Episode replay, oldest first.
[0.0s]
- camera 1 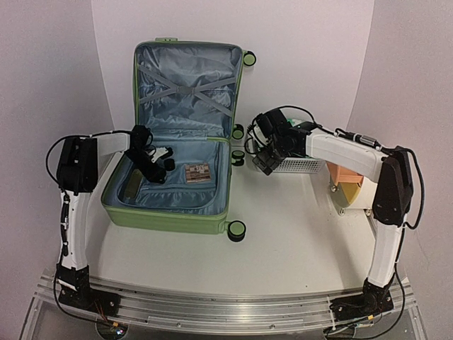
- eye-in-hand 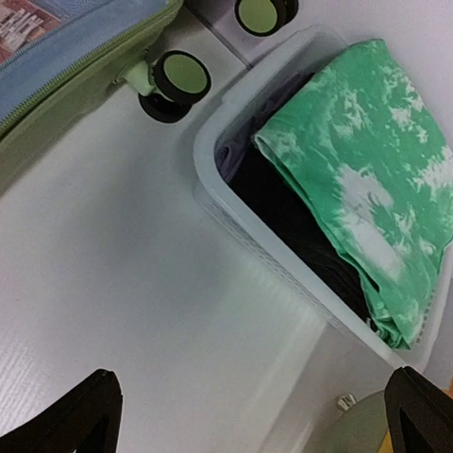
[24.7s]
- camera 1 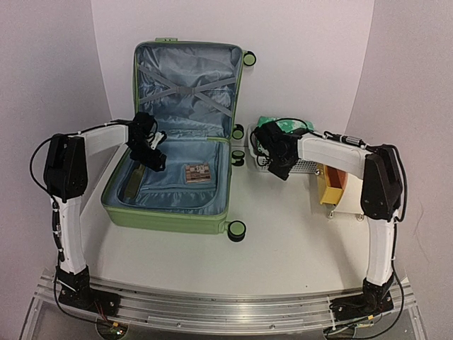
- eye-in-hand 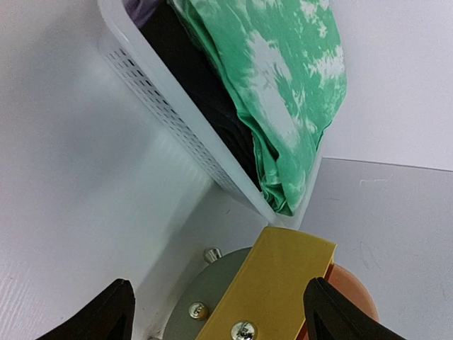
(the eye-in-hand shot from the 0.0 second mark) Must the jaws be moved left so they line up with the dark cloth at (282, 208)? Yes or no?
no
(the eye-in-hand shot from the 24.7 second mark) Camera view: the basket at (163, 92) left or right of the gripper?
left
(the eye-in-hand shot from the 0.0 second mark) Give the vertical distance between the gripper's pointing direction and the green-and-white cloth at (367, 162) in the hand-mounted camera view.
up by 1.5 cm
